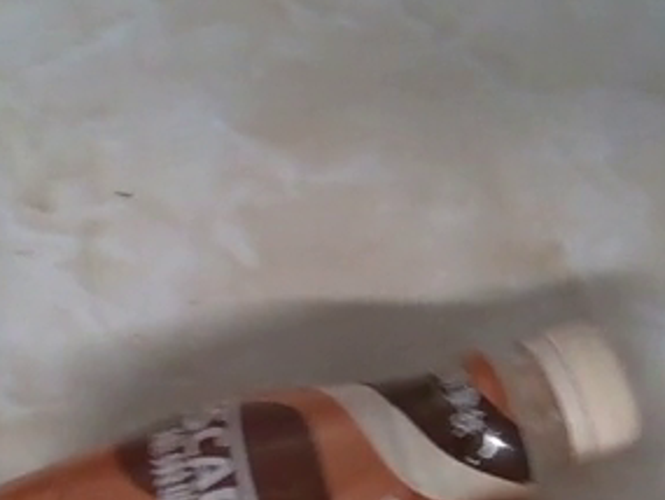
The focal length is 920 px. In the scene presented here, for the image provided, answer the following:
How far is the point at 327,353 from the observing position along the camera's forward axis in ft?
0.847

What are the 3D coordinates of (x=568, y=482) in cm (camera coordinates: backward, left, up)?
(-23.8, -6.1, -6.1)

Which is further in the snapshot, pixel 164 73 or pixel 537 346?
pixel 164 73

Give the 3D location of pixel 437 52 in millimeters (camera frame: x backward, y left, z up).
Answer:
(-268, -30, 56)

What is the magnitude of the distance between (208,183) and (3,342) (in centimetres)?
8.1

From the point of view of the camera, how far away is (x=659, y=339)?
0.789ft

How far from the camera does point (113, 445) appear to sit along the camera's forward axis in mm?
216

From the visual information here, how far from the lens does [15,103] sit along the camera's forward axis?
295 millimetres

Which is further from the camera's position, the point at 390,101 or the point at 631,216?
the point at 390,101

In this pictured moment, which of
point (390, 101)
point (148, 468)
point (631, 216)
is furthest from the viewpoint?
point (390, 101)

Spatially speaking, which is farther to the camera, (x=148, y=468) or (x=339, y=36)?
(x=339, y=36)

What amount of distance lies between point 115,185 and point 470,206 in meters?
0.108

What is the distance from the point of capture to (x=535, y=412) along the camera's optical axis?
21.1 centimetres

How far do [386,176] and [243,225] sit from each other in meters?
0.044

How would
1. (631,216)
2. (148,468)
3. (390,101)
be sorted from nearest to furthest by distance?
(148,468), (631,216), (390,101)

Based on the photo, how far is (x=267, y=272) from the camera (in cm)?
26.7

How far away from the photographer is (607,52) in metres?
0.258

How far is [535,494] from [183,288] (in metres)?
0.115

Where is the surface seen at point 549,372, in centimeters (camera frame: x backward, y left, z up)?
(-21.3, -5.0, -2.9)

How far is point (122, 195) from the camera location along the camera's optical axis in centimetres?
28.1

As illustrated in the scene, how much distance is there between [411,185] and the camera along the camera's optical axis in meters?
0.262

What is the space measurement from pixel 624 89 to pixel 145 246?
14.4 cm

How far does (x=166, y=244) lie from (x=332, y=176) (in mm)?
54
